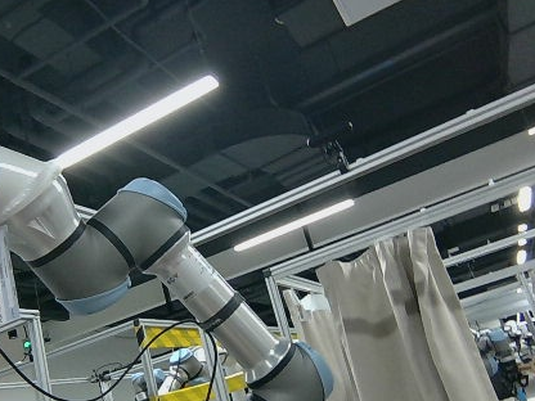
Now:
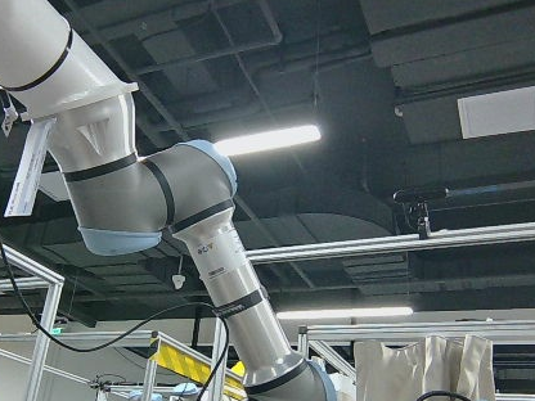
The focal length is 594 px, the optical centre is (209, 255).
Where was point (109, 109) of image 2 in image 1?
[49, 198]
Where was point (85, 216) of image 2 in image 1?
[58, 290]
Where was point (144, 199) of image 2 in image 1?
[101, 257]
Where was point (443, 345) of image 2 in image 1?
[390, 246]
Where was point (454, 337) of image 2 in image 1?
[398, 235]
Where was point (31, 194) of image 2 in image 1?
[12, 298]
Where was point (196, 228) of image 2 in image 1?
[162, 261]
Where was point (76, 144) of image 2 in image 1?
[31, 238]
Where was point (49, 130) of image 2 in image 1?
[4, 237]
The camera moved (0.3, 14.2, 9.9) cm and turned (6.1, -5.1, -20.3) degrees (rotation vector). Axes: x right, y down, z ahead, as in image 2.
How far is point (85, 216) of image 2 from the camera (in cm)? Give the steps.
Same point in image 1: (58, 290)
Lens distortion: small
With the camera's turn undone = (58, 290) rotated by (-6.1, 5.1, 20.3) degrees = (98, 306)
Shift in y = 306 - 216 = 90 px
Pixels from centre = 306 - 255 = 51 px
Depth = (focal length * move down - pixels from centre * move ahead) / shift = (594 * 14.2 - 51 * 9.9) / 90 = (8434.8 - 504.9) / 90 = 7929.9 / 90 = 88.1 cm
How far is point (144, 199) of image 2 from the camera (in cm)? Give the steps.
Same point in image 1: (101, 257)
Lens distortion: small
With the camera's turn undone = (101, 257) rotated by (-6.1, 5.1, 20.3) degrees = (149, 291)
Shift in y = 291 - 199 = 92 px
Pixels from centre = 291 - 255 = 36 px
Depth = (focal length * move down - pixels from centre * move ahead) / shift = (594 * 14.2 - 36 * 9.9) / 92 = (8434.8 - 356.4) / 92 = 8078.4 / 92 = 87.8 cm
